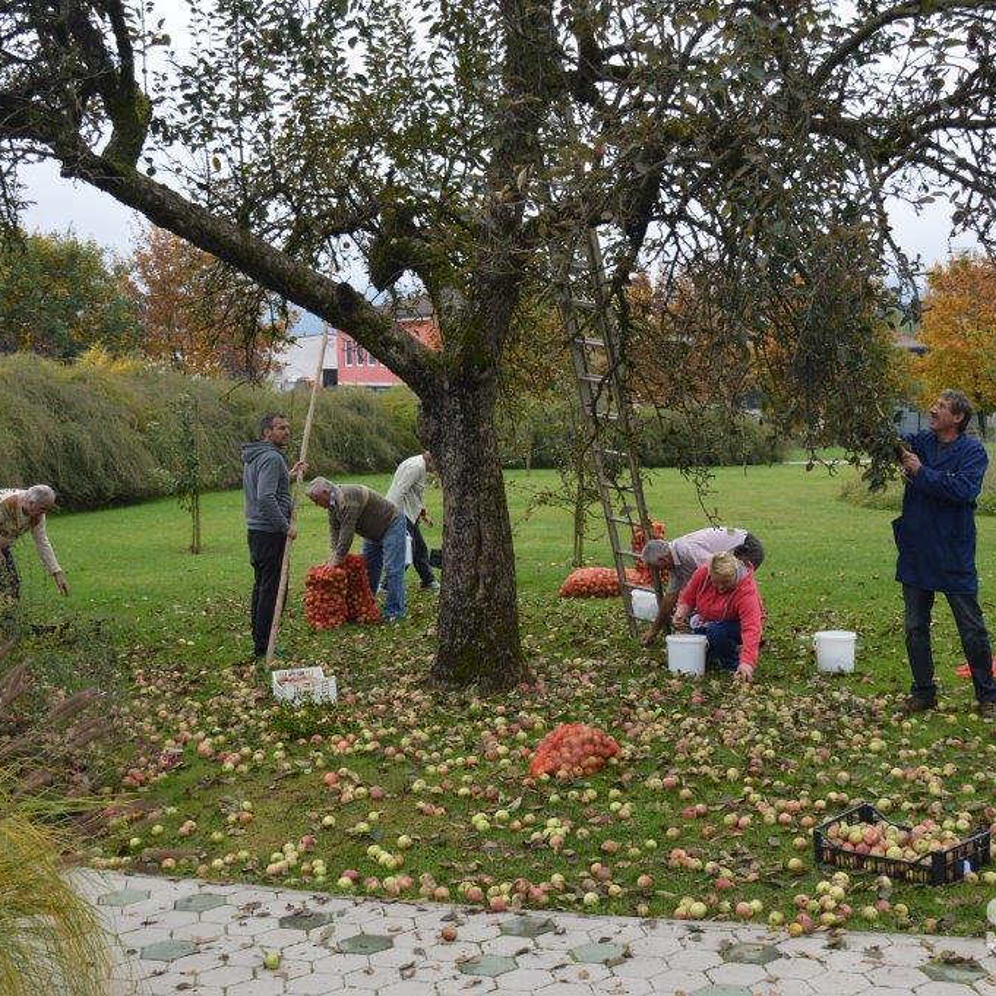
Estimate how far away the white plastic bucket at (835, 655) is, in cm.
900.8
